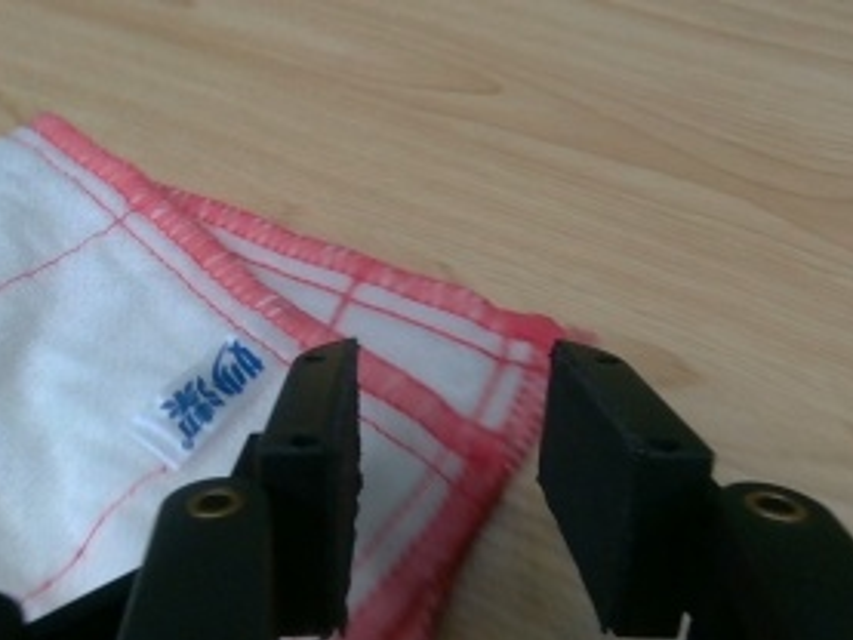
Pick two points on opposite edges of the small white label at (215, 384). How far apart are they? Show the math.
Real size ≈ 2.5 cm
Endpoints: (153, 447), (251, 349)
Size in the image = √((251 − 153)² + (447 − 349)²) = 139 px
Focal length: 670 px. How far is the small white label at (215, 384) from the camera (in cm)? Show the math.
Distance from the camera = focal length × real size / size in the image = 670 × 2.5 / 139 = 12.1 cm
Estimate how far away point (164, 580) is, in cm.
5.7
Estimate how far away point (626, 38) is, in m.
0.182
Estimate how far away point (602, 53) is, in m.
0.179
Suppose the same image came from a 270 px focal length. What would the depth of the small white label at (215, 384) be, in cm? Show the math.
Distance from the camera = focal length × real size / size in the image = 270 × 2.5 / 139 = 4.9 cm
